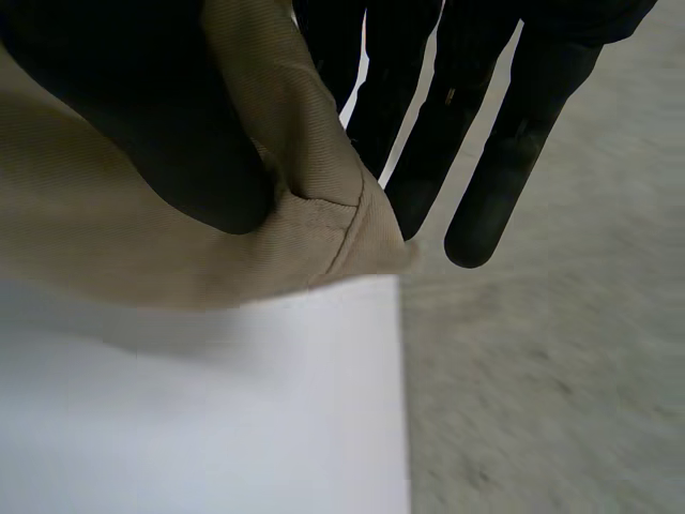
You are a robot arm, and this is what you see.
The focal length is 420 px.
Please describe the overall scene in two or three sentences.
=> A black robotic hand with several fingers is pinching a piece of tan material with a visible seam. Beneath it is a flat white surface with a straight edge. To the right of that edge, a blurry grey floor can be seen.
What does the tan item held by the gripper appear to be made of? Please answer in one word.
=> Fabric
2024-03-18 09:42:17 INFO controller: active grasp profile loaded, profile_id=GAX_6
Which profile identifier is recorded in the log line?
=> GAX_6
Find the distance between pixel 358,495 and the camera. Answer in centimeters. Number only.
=> 37.1
In three-dimensional space, how far apart are pixel 674,129 and pixel 358,495? Answer in centimeters. Number only.
=> 53.1
distance from pixel 447,261 to the spot seen at 213,406? Answer in centimeters. Number only.
=> 34.8
Depth to the spot seen at 213,406, please. Answer in centimeters. Number only.
=> 28.9
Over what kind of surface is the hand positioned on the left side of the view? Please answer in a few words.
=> A flat white surface
